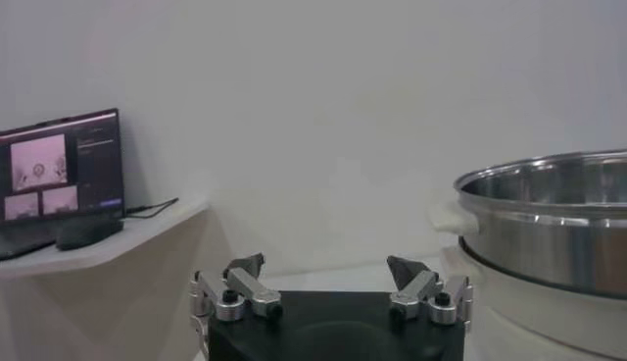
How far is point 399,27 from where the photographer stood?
688 millimetres

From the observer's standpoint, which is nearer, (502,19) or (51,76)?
(502,19)

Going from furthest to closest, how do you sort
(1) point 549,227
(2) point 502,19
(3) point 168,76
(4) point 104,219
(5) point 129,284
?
(5) point 129,284, (3) point 168,76, (2) point 502,19, (4) point 104,219, (1) point 549,227

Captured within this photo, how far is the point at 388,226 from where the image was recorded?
74.2 cm

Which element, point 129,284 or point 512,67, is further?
point 129,284

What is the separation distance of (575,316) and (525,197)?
20.8cm

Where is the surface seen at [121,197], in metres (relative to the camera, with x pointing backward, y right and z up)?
(-0.771, -0.465, -0.038)

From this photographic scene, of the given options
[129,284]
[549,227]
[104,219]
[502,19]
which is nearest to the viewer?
[549,227]

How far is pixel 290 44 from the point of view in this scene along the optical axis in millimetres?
727

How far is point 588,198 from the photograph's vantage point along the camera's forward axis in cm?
43.8

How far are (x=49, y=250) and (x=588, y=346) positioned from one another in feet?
2.341

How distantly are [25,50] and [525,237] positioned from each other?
115.1cm

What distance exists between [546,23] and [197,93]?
769mm

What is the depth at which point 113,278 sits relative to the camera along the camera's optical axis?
87.4 centimetres

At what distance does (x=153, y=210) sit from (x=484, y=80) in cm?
78.7

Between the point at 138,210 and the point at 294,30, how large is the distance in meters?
0.562

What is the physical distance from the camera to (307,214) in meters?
0.768

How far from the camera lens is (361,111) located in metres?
0.722

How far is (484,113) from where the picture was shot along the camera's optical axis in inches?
26.92

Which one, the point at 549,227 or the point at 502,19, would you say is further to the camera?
the point at 502,19

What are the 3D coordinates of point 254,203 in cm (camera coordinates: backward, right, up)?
(-78.5, -14.8, -5.3)

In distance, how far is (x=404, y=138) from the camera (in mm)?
716

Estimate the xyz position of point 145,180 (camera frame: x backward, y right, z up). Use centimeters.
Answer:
(-82.2, -43.5, 0.5)
